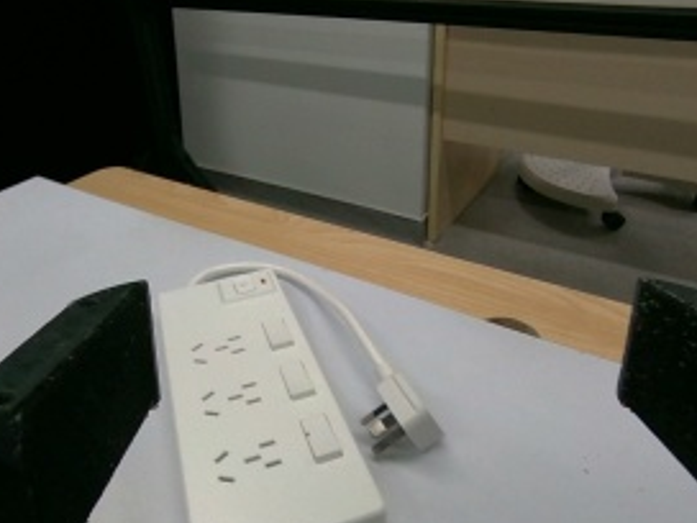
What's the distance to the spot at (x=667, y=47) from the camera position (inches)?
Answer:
47.2 inches
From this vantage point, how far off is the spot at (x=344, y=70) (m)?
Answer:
1.612 meters
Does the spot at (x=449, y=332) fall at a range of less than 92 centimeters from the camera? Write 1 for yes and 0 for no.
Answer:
1
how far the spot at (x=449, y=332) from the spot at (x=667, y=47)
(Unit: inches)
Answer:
44.7 inches
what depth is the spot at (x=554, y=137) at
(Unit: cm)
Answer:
142.1 centimeters
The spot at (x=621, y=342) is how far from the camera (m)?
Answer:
0.402 meters
